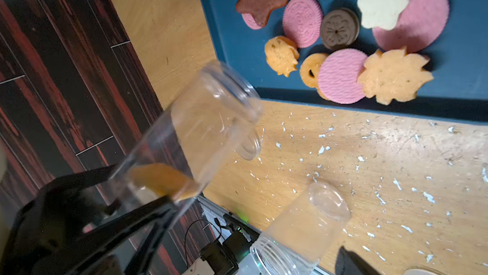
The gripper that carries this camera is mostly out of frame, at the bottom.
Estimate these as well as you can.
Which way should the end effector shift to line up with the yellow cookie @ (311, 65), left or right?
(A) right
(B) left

(A) right

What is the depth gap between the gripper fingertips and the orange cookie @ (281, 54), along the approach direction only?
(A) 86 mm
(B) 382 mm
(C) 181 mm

(C) 181 mm

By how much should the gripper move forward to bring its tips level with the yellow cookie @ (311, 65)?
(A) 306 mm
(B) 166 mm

(B) 166 mm

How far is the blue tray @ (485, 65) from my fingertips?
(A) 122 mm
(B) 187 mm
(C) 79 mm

(B) 187 mm

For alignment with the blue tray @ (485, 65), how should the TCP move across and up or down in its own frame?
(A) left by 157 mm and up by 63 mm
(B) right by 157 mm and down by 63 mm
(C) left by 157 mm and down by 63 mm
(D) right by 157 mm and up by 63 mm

(D) right by 157 mm and up by 63 mm

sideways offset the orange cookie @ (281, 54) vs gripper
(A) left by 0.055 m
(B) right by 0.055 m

(B) right by 0.055 m

